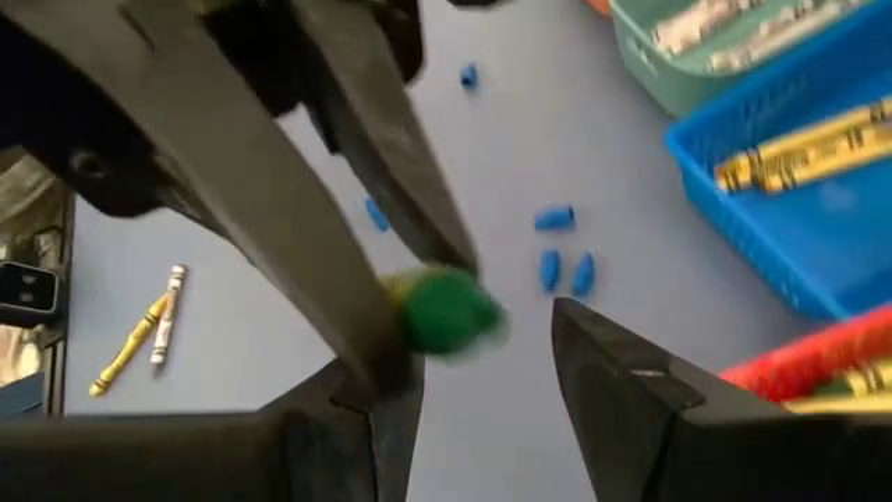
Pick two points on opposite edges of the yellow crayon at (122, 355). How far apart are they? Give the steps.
True size ≈ 9.1 cm
Endpoints: (93, 395), (166, 298)
Size in pixels = √((166 - 93)² + (395 - 298)²) = 121 px
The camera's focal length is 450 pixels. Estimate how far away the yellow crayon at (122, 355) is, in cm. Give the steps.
Depth = focal length · true size / size in pixels = 450 · 9.1 / 121 = 33.8 cm
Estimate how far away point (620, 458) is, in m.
0.073
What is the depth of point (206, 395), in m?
0.320
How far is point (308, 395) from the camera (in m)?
0.063
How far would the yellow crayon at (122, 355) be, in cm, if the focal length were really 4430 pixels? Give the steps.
Depth = focal length · true size / size in pixels = 4430 · 9.1 / 121 = 333.2 cm
